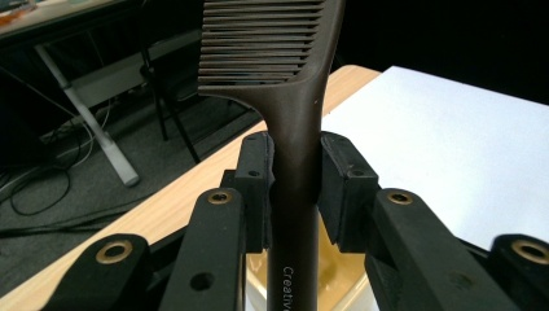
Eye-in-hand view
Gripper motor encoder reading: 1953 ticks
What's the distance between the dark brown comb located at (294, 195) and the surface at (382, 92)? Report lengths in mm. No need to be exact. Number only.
433
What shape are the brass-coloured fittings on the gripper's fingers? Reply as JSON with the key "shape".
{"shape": "round"}
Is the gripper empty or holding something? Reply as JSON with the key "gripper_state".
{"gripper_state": "holding something"}
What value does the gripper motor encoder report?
1953 ticks
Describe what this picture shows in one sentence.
A black two-fingered gripper holds a dark comb upright by its handle above a yellowish container on a light wooden table, with a white sheet to the right and cables on the grey floor behind.
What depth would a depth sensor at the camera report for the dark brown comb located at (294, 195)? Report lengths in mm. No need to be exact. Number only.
99
